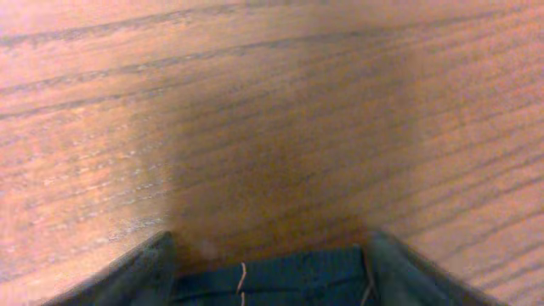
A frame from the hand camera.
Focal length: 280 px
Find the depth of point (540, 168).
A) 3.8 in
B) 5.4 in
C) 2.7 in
A

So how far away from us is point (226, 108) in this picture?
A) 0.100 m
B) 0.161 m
A

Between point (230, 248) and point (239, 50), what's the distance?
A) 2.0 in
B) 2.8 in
B

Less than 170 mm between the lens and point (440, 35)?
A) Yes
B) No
A

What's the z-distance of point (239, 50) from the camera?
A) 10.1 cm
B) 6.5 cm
A

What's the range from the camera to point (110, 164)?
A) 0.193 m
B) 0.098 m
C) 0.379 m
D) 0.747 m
B

